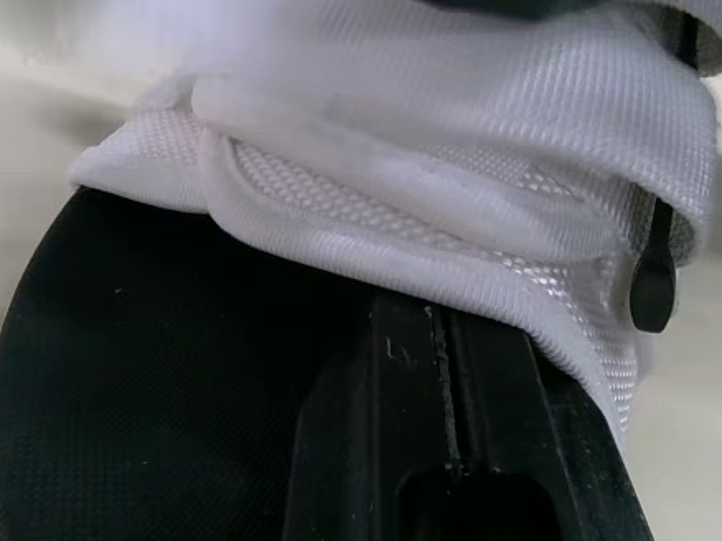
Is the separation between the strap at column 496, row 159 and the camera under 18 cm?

Yep.

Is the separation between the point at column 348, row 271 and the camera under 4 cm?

Nope.

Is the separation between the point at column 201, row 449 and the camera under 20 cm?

Yep.

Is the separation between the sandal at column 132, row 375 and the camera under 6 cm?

Nope.

